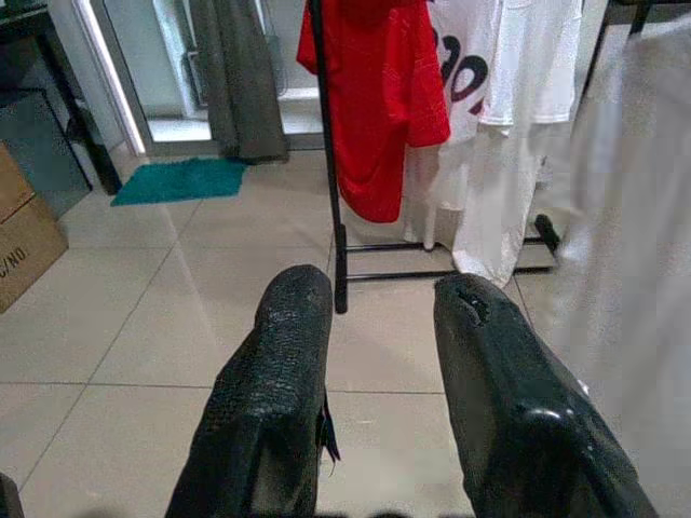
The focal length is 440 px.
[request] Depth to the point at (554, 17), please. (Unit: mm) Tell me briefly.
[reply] From the lens, the point at (554, 17) is about 772 millimeters away.
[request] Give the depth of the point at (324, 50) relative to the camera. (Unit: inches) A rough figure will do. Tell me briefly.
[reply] The point at (324, 50) lies at roughly 35 inches from the camera.
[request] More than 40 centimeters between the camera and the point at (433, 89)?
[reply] Yes.
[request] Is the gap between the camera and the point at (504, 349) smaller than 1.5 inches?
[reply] No.
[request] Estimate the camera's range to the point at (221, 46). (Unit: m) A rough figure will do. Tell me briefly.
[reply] The range from the camera to the point at (221, 46) is 1.45 meters.
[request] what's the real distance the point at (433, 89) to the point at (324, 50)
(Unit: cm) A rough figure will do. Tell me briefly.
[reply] From the point at (433, 89) to the point at (324, 50) it is 25 centimeters.
